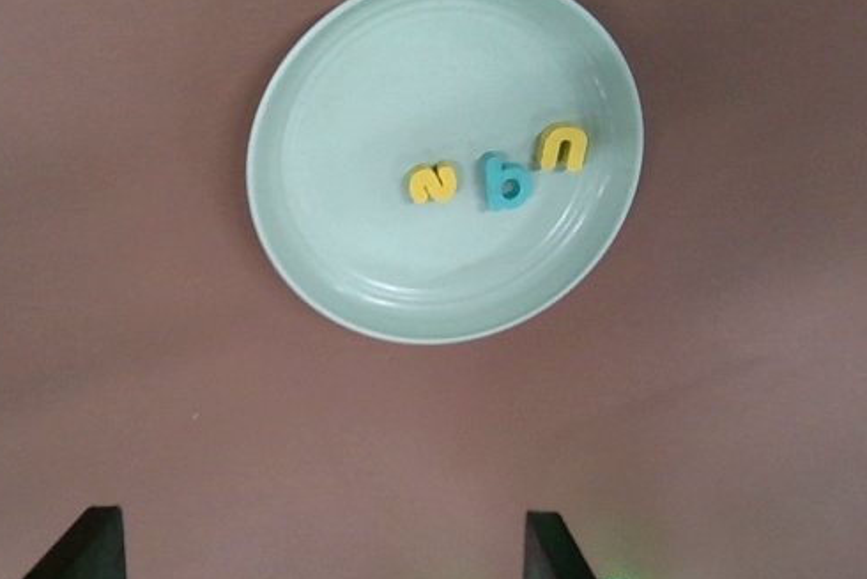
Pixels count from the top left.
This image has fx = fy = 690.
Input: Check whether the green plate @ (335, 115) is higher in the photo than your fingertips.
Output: Yes.
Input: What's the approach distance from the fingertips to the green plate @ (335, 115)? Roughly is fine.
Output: Around 19 cm to go.
